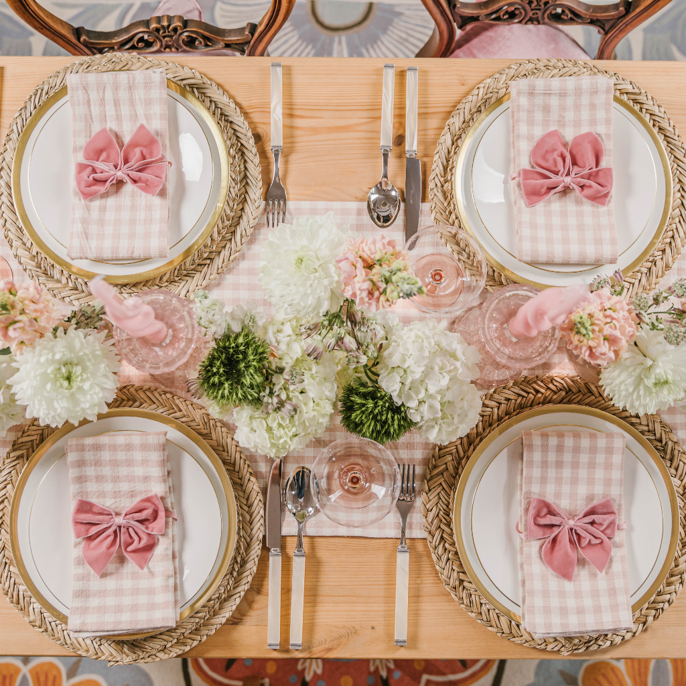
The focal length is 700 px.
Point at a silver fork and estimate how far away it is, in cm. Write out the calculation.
Position in the image: (403, 555)
Edge pixels: (399, 644), (407, 464)
Size in the image = √((407 − 399)² + (644 − 464)²) = 180 px
Real size ≈ 22.0 cm
Depth = focal length × real size ÷ size in the image = 700 × 22.0 ÷ 180 = 85.6 cm
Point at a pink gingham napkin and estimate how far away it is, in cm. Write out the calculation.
Position in the image: (121, 578)
Edge pixels: (120, 433), (125, 632)
Size in the image = √((125 − 120)² + (632 − 433)²) = 199 px
Real size ≈ 23.7 cm
Depth = focal length × real size ÷ size in the image = 700 × 23.7 ÷ 199 = 83.4 cm
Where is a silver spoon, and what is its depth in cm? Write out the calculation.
Position in the image: (301, 514)
Edge pixels: (297, 649), (300, 466)
Size in the image = √((300 − 297)² + (649 − 466)²) = 183 px
Real size ≈ 22.4 cm
Depth = focal length × real size ÷ size in the image = 700 × 22.4 ÷ 183 = 85.7 cm
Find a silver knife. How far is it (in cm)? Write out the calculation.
Position in the image: (275, 554)
Edge pixels: (273, 649), (275, 459)
Size in the image = √((275 − 273)² + (649 − 459)²) = 190 px
Real size ≈ 23.0 cm
Depth = focal length × real size ÷ size in the image = 700 × 23.0 ÷ 190 = 84.7 cm
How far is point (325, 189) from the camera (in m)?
0.893
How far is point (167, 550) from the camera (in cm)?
83.7
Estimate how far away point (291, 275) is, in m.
0.659
